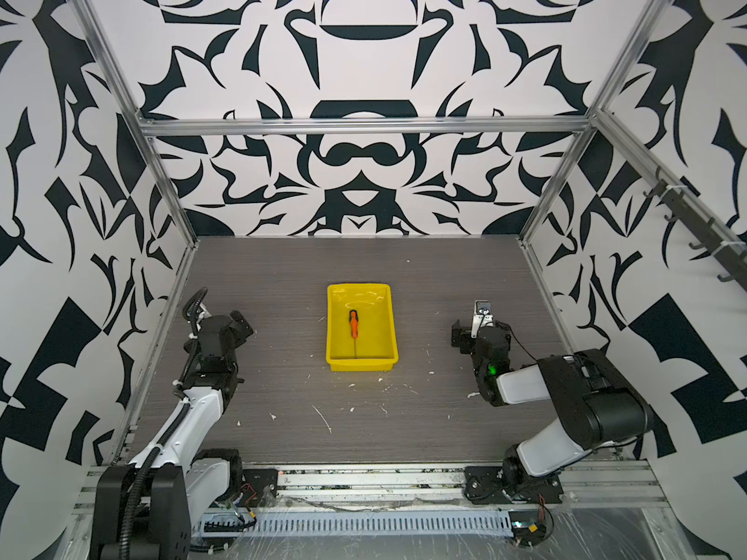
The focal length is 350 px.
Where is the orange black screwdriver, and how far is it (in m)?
(353, 316), 1.001 m
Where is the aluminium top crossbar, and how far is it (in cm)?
(234, 126), 95.5 cm
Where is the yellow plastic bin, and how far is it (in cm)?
(376, 351), 96.7 cm
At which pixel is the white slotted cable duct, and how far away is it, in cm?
(263, 524), 71.5 cm
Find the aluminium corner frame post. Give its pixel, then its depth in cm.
(112, 63), 82.4 cm
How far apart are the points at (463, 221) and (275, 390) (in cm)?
83.5
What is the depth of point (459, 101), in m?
0.923
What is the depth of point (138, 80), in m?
0.880
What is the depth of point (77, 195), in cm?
75.8
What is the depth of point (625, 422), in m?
0.459
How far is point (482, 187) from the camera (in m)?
1.131
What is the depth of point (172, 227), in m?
1.191
